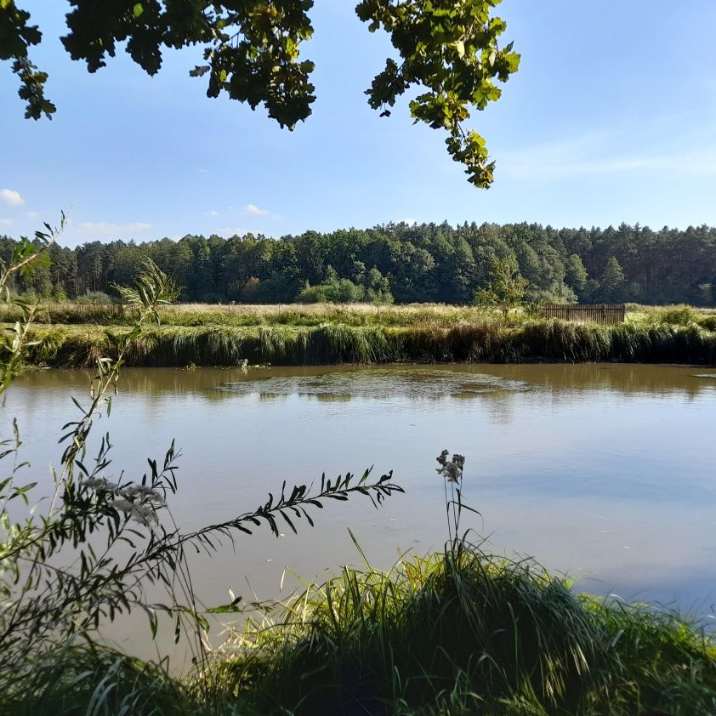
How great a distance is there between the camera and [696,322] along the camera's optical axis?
591 inches

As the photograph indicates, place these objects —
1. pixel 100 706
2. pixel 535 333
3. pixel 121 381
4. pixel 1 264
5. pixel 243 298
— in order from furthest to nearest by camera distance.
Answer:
pixel 243 298
pixel 535 333
pixel 121 381
pixel 1 264
pixel 100 706

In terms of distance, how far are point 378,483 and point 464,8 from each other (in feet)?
4.95

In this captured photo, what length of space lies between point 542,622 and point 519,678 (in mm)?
192

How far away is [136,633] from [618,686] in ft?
5.34

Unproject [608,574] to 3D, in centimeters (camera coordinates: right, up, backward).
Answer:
(109, -94, -286)

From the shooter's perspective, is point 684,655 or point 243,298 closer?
point 684,655

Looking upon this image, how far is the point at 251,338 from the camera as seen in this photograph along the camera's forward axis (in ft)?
41.0

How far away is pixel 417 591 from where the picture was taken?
204cm

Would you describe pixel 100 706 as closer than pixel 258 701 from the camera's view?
Yes

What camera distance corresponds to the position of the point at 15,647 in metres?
1.69

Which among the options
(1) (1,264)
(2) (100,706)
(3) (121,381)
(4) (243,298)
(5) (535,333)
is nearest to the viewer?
(2) (100,706)

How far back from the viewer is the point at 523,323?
14.0 metres

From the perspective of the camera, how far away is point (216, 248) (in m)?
63.8

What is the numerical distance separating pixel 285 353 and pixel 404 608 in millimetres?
10921

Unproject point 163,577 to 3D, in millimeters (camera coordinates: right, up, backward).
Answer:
(-471, -531, -1567)

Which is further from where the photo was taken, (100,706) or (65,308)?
(65,308)

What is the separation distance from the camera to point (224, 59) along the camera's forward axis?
7.15 ft

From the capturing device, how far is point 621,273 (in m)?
66.6

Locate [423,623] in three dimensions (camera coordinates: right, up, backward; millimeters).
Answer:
(187, -767, -1887)

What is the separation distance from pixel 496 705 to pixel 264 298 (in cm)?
5715

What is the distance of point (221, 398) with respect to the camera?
8209 mm

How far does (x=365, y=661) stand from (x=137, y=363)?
11.2 metres
